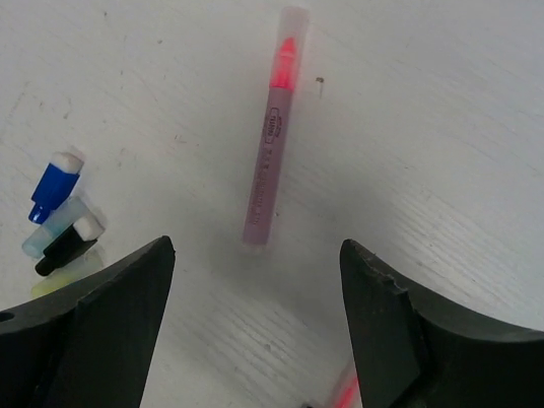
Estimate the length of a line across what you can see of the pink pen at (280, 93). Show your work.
Real size ≈ 11.9 cm
Edge pixels: (253, 245), (296, 7)
Apparent size = √((296 − 253)² + (245 − 7)²) = 242 px
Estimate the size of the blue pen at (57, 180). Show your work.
Real size ≈ 4.1 cm
Edge pixels: (36, 222), (71, 155)
Apparent size = √((71 − 36)² + (222 − 155)²) = 76 px
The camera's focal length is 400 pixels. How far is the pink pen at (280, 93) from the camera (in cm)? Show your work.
Distance from the camera = focal length × real size ÷ apparent size = 400 × 11.9 ÷ 242 = 19.7 cm
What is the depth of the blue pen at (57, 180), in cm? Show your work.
Distance from the camera = focal length × real size ÷ apparent size = 400 × 4.1 ÷ 76 = 21.6 cm
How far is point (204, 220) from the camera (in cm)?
20.4
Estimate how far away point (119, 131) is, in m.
0.214
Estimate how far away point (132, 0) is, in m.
0.214
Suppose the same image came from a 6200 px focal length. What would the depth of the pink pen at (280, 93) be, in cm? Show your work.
Distance from the camera = focal length × real size ÷ apparent size = 6200 × 11.9 ÷ 242 = 304.9 cm
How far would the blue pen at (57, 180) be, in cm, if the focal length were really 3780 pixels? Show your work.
Distance from the camera = focal length × real size ÷ apparent size = 3780 × 4.1 ÷ 76 = 203.9 cm
